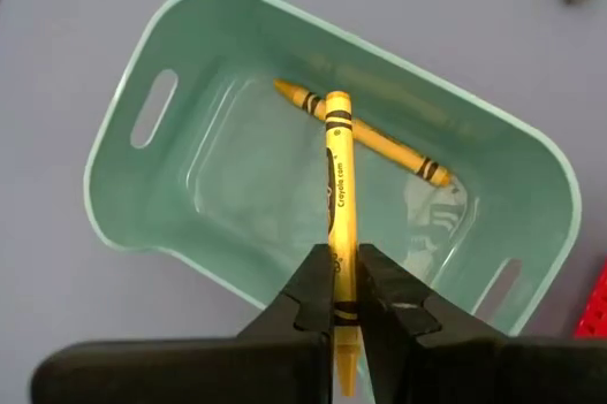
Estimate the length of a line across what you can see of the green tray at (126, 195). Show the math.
Real size ≈ 15.6 cm
Opposite edges: (116, 90), (557, 272)
Size in pixels = √((557 - 116)² + (272 - 90)²) = 477 px
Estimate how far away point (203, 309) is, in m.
0.195
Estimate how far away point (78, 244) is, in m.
0.205
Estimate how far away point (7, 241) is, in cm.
21.1
